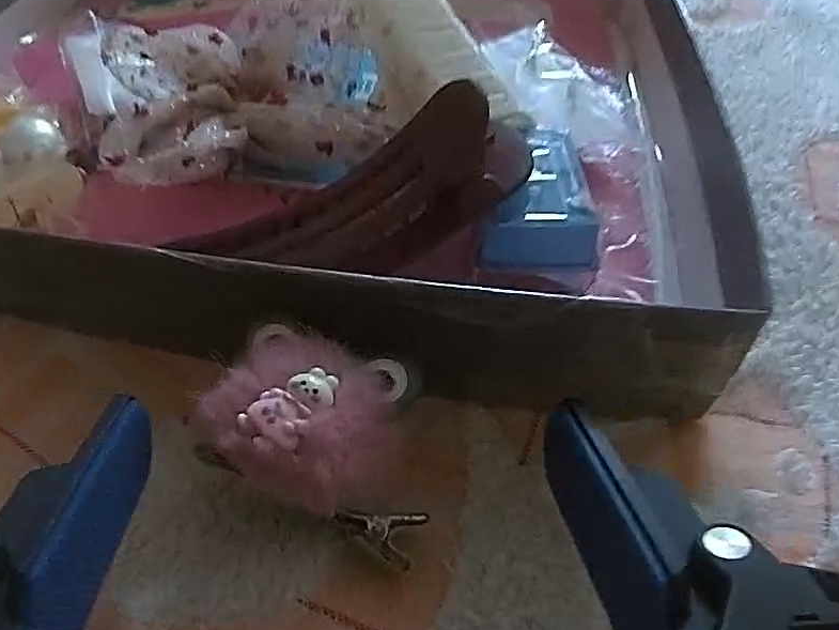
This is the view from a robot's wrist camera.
The fuzzy pink bear clip is roughly 3 centimetres across.
Seen from the camera, the shallow brown box at (665, 357) lies at a depth of 12 centimetres.
In the comparison between the small blue box at (546, 227) and the fuzzy pink bear clip, the closer to the camera is the fuzzy pink bear clip.
